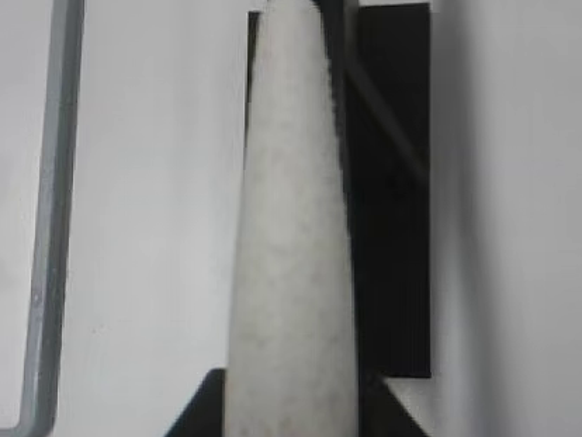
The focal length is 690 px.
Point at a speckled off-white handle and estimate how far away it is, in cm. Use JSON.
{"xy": [290, 425], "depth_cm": 8.7}
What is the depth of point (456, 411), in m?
0.273
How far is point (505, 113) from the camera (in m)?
0.289
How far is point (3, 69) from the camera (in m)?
0.310
